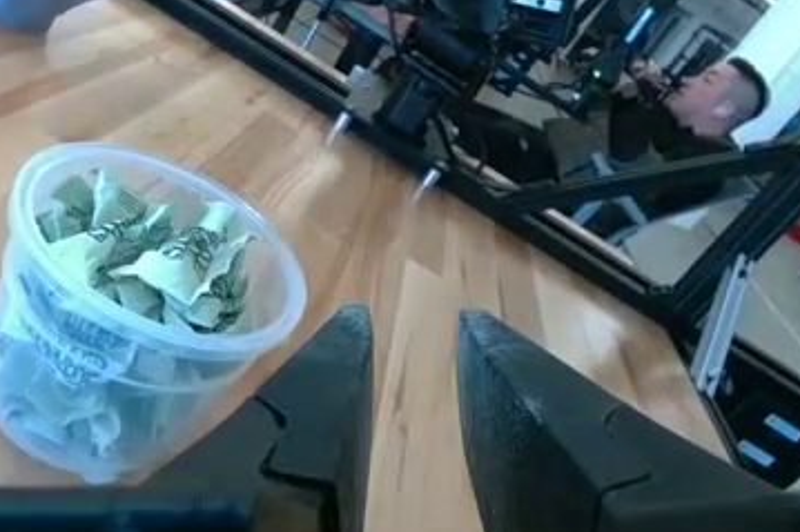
**Question:** Which half of the photo could you skip when looking for the round plastic cup, right or left?
a) left
b) right
**Answer:** b

**Question:** If only the right half of the picture were blacked out, would the round plastic cup be mostly blacked out too?
a) yes
b) no
**Answer:** b

